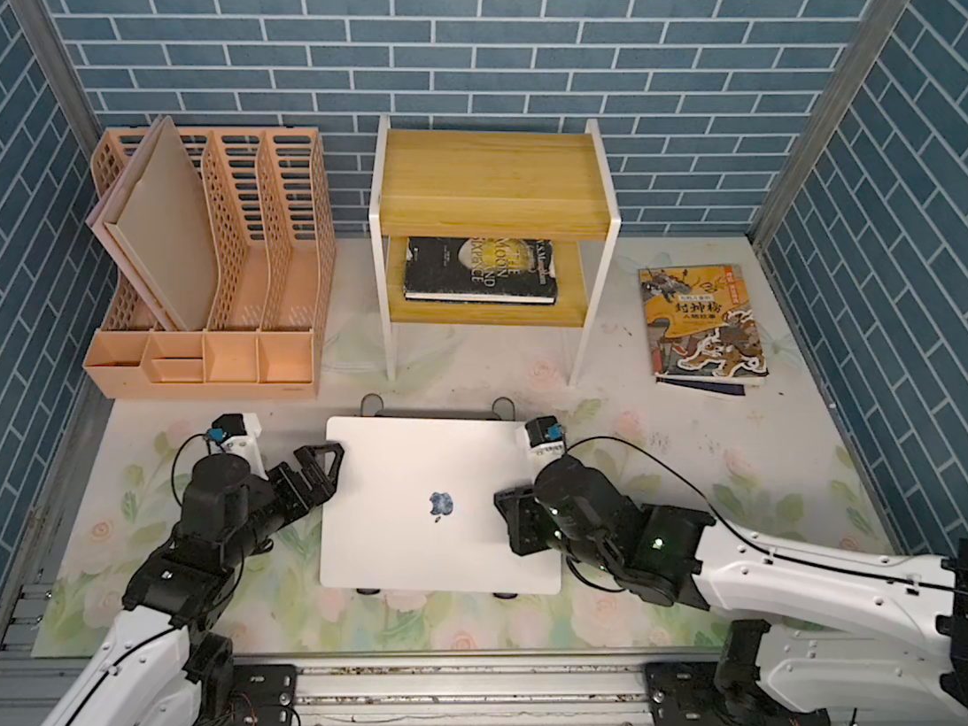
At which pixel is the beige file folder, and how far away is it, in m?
(165, 229), 1.012 m
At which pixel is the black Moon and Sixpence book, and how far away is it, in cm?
(481, 271), 94.1 cm
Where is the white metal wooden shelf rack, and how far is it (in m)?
(427, 183), 0.836 m
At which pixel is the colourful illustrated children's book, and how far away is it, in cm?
(701, 324), 108.6 cm
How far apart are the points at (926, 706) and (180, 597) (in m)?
0.618
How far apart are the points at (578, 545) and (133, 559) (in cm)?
58.3
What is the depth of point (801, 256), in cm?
115.4
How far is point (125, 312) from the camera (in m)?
1.069
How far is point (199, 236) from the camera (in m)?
1.031
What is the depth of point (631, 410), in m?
1.010
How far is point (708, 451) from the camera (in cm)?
95.8
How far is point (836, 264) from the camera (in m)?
1.050
